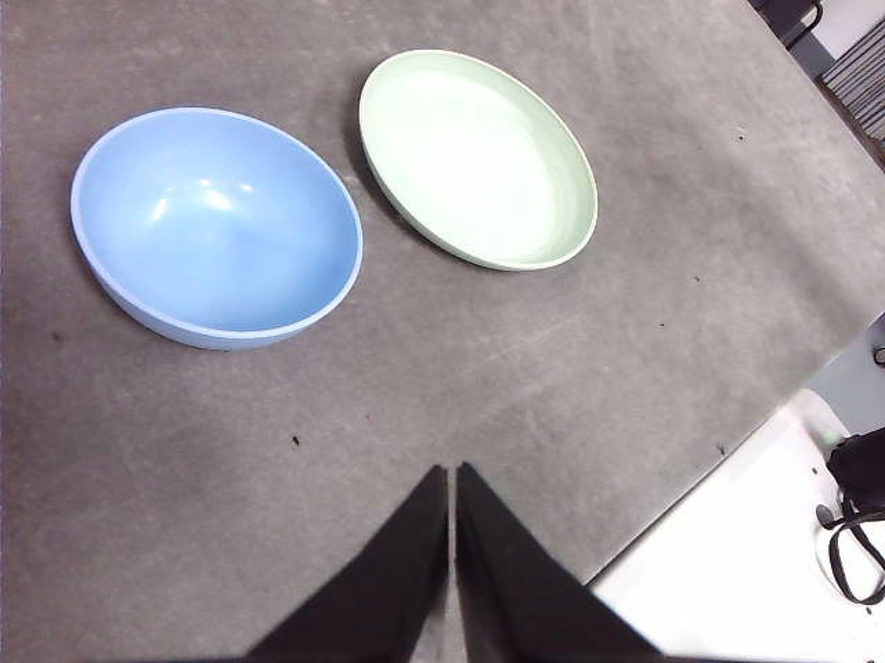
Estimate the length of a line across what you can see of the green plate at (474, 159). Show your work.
Physical size ≈ 19.8 cm
Edges: (380, 64), (571, 256)
Size in pixels = √((571 - 380)² + (256 - 64)²) = 271 px
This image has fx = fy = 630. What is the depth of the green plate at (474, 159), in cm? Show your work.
Distance = focal length · physical size / size in pixels = 630 · 19.8 / 271 = 46.0 cm
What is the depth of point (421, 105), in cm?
49.2
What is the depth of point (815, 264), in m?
0.673
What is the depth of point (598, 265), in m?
0.512
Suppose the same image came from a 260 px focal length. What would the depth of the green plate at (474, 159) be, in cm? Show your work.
Distance = focal length · physical size / size in pixels = 260 · 19.8 / 271 = 19.0 cm
